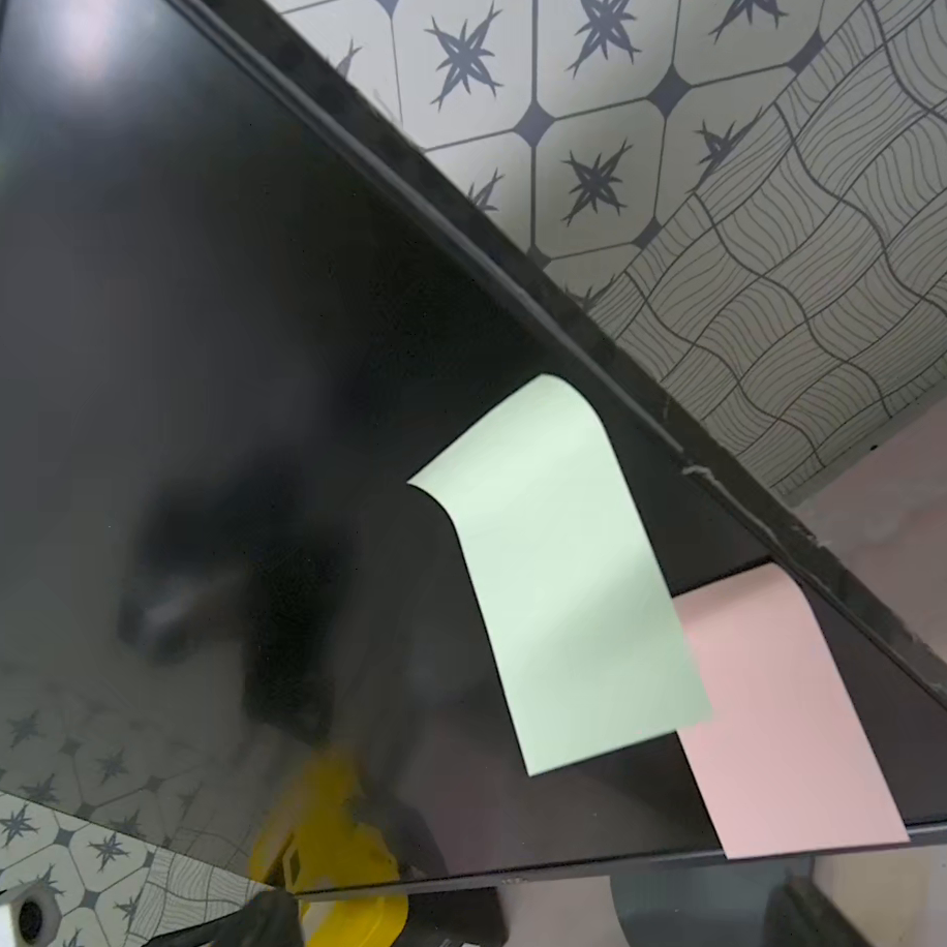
- farther from camera (the pink note near <786, 770> vs the sticky note near <600, 679>): the pink note
- the pink note near <786, 770> est. width: 5.0 centimetres
- the pink note near <786, 770> overall length: 7.3 centimetres
